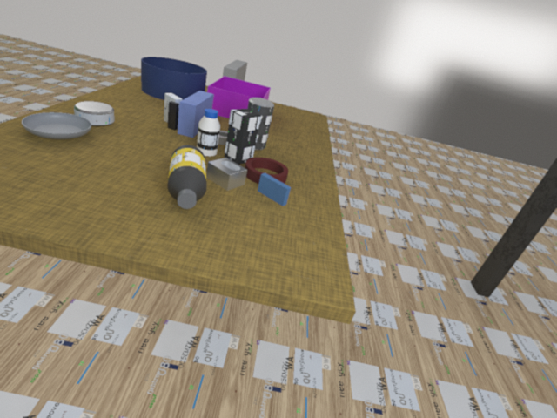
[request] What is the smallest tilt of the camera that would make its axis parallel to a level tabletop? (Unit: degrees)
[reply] 30 degrees
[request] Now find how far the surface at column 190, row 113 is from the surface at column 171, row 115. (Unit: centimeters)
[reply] 6.2 cm
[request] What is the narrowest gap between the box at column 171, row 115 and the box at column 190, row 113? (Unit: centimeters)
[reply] 1.2 cm
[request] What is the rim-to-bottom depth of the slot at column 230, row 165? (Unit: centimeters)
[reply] 1.0 cm
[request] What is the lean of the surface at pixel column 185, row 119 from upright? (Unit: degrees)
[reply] 0 degrees
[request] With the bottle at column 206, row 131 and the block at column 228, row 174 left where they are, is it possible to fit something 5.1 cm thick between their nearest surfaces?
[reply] Yes
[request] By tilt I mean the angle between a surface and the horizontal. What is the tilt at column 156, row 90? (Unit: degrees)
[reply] 89 degrees
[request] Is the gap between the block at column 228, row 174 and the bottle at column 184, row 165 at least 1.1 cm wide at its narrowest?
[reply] No
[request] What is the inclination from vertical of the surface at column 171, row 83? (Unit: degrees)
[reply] 1 degree
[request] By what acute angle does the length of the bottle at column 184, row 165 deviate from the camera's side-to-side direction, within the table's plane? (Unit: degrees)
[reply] 78 degrees
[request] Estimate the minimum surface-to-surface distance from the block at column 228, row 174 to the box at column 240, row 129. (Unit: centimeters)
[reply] 5.8 cm
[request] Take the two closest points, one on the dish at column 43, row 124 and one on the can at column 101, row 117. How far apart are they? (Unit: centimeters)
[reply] 0.8 cm
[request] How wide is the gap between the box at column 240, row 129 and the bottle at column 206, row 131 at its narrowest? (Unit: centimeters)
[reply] 2.1 cm
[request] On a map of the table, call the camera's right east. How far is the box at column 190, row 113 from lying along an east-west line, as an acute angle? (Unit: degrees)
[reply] 83 degrees
